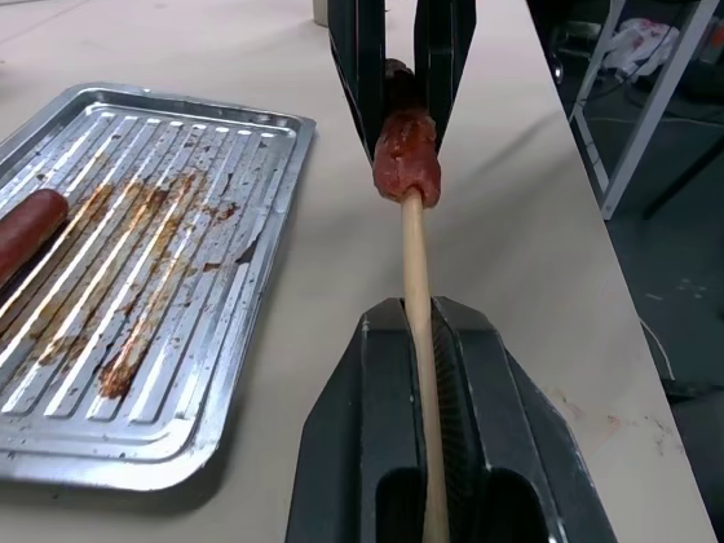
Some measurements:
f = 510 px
I'd like to know which is nearer the camera: the spot at [247, 410] or the wooden skewer located at [415, 270].
the wooden skewer located at [415, 270]
Tell me by how much the spot at [291, 310] is farther from the camera than the spot at [609, 477]. Give it in m.
It's 0.042 metres farther away.
Let me know the depth of the spot at [100, 366]. Give it in m.
That's 0.165 metres.
Is it the case that the spot at [269, 352] is closer to the camera than the spot at [713, 447]?
Yes.
Looking at this photo, what's the depth of the spot at [47, 264]? Give it in m.
Estimated at 0.200 metres.
Please give distance of the wooden skewer located at [415, 270] from the spot at [100, 366]. Give it in m.
It comes to 0.118 metres.
If you measured straight from the spot at [47, 264] to the spot at [713, 447] with a ruler, what would you get? Give it in m.
Somewhere around 0.400 metres.
